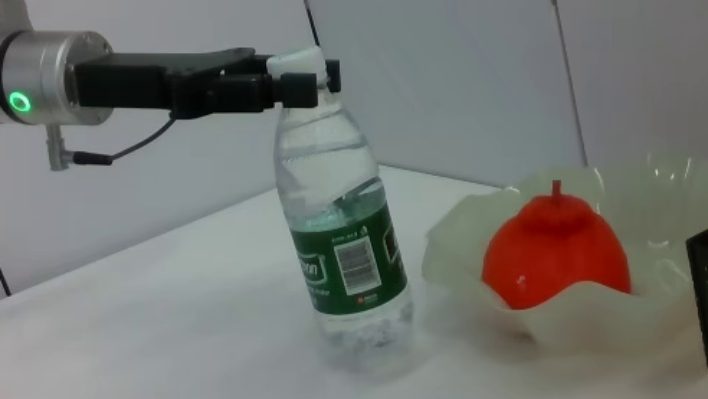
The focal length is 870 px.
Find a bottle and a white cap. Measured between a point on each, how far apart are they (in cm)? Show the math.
Bottle: pixel (330, 186), depth ≈ 50.4 cm
White cap: pixel (308, 61), depth ≈ 49.7 cm
Difference in the image plane ≈ 7.3 cm
Depth difference = 50.4 - 49.7 = 0.7 cm
Straight-line distance = sqrt(difference in the image plane^2 + depth difference^2) = sqrt(7.3^2 + 0.7^2) = 7.3 cm
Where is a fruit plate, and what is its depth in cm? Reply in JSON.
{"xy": [656, 200], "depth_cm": 59.5}
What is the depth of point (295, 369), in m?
0.573
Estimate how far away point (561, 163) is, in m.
0.719
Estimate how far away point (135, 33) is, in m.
0.916
